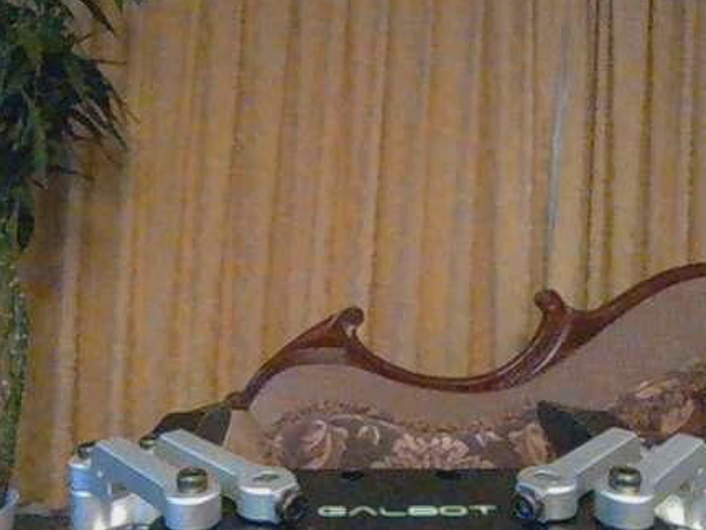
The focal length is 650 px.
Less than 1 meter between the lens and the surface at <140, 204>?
no
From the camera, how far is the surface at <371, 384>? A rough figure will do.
I'd say 1.8 meters.
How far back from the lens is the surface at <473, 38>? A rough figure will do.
About 2.3 meters from the camera.
